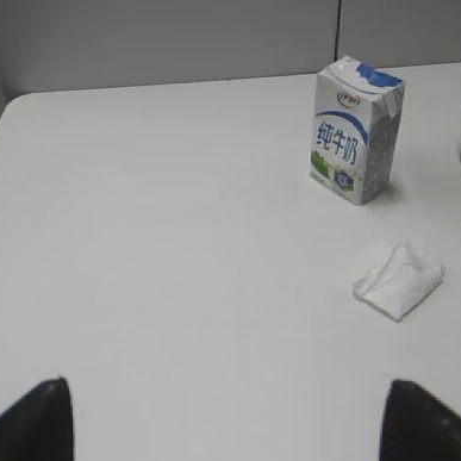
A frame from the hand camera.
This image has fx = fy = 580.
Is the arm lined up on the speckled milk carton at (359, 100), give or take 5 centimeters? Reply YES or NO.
NO.

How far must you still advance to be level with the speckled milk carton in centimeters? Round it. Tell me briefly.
Approx. 34 centimeters.

